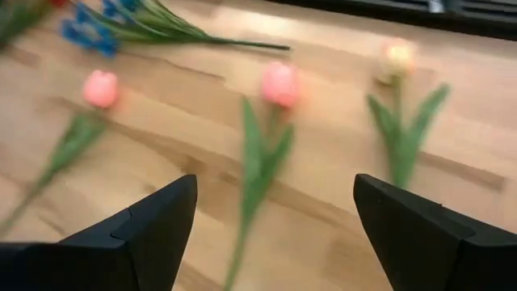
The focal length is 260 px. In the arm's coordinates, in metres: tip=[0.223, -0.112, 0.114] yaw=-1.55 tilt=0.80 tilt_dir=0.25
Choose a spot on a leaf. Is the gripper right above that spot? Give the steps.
Leaf: at (408, 149)
Going straight down, the gripper lands at: (303, 224)
Gap right in the picture: about 0.097 m
Gap up in the picture: about 0.062 m
Picture right, in the arm's axes = (cos(yaw), sin(yaw)) = (cos(-1.55), sin(-1.55)) = (0.021, -1.000)
Picture up, in the arm's axes = (-sin(yaw), cos(yaw)) = (1.000, 0.021)
Move = gap right * picture right + gap up * picture up = 0.097 * (0.021, -1.000) + 0.062 * (1.000, 0.021) = (0.064, -0.096) m
Goal = tip + move = (0.223, -0.112) + (0.064, -0.096) = (0.287, -0.208) m
Distance to move = sqrt(0.064^2 + (-0.096)^2) = 0.115 m
Lined up (within 0.02 m)? 0.115 >= 0.02, so no
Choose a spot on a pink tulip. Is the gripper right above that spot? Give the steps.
Pink tulip: at (101, 84)
Going straight down, the gripper lands at: (303, 224)
Gap right in the picture: about -0.230 m
Gap up in the picture: about 0.164 m
Picture right, in the arm's axes = (cos(yaw), sin(yaw)) = (cos(-1.55), sin(-1.55)) = (0.021, -1.000)
Picture up, in the arm's axes = (-sin(yaw), cos(yaw)) = (1.000, 0.021)
Move = gap right * picture right + gap up * picture up = -0.230 * (0.021, -1.000) + 0.164 * (1.000, 0.021) = (0.159, 0.233) m
Goal = tip + move = (0.223, -0.112) + (0.159, 0.233) = (0.382, 0.121) m
Distance to move = sqrt(0.159^2 + 0.233^2) = 0.282 m
Lined up (within 0.02 m)? 0.282 >= 0.02, so no
